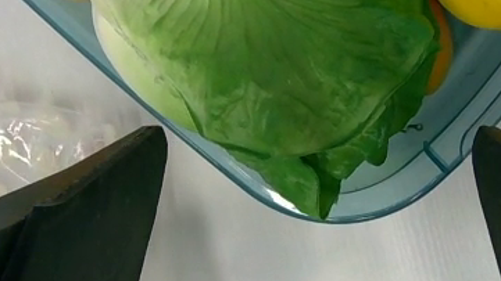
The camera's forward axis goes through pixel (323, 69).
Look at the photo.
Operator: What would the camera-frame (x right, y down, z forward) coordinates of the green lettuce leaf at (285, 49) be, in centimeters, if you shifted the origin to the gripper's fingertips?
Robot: -1.3, -2.7, 6.1
